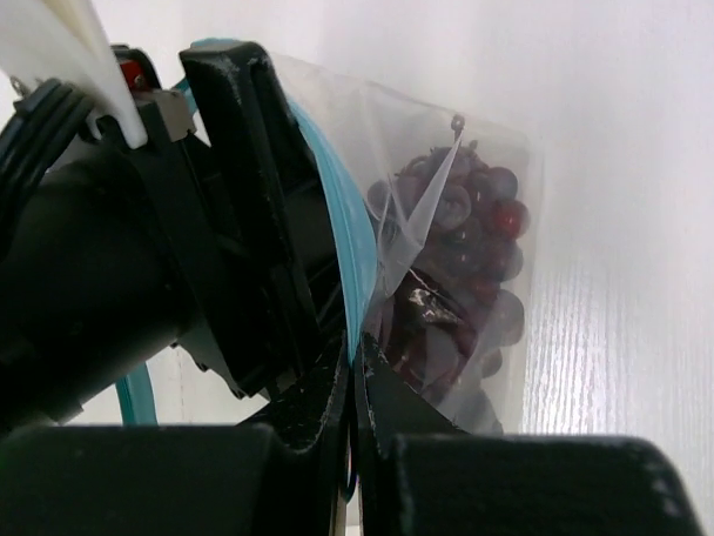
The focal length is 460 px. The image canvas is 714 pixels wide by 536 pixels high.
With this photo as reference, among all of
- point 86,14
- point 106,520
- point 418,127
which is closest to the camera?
point 106,520

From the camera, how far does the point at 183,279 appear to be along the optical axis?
0.379 feet

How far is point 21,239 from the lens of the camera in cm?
10.2

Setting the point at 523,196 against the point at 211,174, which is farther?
the point at 523,196

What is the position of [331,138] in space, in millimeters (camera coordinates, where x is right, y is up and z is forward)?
(-15, 75, 267)

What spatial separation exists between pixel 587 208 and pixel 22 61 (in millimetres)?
244

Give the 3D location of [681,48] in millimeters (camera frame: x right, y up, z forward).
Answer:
(173, 117, 242)

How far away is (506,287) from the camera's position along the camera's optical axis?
24.4 cm

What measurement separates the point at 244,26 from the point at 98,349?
0.836 ft

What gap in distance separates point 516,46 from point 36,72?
23.7cm

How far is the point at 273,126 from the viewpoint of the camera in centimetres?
11.0

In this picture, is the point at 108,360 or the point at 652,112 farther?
the point at 652,112

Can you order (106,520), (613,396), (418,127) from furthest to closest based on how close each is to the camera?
(418,127) > (613,396) > (106,520)

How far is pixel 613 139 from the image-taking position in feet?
0.802

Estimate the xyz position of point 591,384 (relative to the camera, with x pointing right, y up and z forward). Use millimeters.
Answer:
(122, -61, 236)

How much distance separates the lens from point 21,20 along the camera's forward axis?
10.0 cm

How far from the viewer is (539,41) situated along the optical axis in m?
0.257

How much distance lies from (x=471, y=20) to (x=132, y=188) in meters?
0.235

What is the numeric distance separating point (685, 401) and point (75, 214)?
0.891 ft

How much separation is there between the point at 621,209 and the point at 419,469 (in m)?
0.253

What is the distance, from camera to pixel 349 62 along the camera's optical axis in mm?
279

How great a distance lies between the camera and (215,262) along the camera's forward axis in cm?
12.0

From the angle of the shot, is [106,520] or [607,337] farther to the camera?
[607,337]
